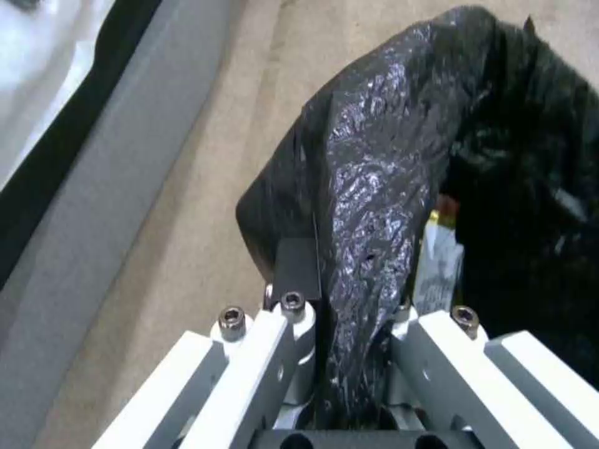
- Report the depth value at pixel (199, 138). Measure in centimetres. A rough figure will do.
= 69
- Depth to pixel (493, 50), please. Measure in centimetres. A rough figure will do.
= 13
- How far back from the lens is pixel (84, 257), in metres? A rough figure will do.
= 0.47
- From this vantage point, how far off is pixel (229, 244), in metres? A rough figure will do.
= 0.56
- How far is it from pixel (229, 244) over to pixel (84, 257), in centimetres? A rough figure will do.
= 22
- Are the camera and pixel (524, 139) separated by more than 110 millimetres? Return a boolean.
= true
